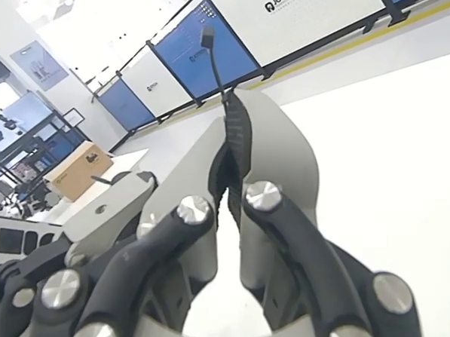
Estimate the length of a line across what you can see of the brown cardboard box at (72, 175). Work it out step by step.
Real span ≈ 26.1 cm
Edges: (57, 190), (100, 150)
Span in pixels = √((100 − 57)² + (190 − 150)²) = 59 px
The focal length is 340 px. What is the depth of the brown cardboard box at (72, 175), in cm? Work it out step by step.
Distance from the camera = focal length × real span / span in pixels = 340 × 26.1 / 59 = 150.4 cm
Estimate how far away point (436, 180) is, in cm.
30.1
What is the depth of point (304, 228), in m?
0.09
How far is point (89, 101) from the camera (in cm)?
456.4
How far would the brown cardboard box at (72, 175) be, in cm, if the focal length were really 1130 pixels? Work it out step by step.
Distance from the camera = focal length × real span / span in pixels = 1130 × 26.1 / 59 = 499.9 cm
